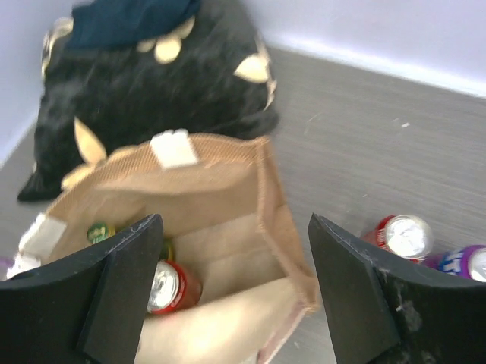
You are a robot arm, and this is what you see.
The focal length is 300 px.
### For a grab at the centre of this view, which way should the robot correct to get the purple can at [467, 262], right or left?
right

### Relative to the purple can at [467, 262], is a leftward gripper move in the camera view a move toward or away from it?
away from

